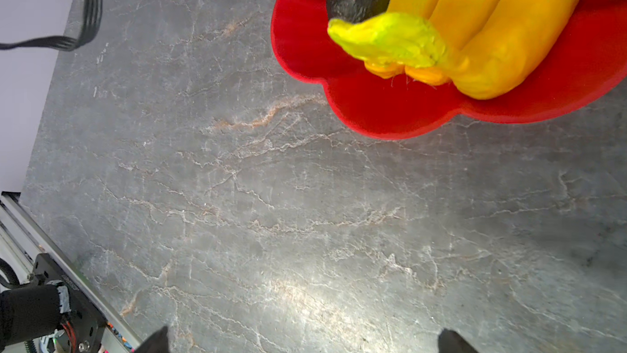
Question: From the camera's perspective on the wrist, up or down to point at the yellow bananas @ (497, 10)? Reply in plain English. It may not be in the frame, in which case answer "skip".
Answer: Up, toward the yellow bananas @ (497, 10).

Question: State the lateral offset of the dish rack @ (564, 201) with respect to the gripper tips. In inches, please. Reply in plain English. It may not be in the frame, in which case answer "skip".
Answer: skip

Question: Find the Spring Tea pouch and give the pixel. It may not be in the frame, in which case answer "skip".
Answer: skip

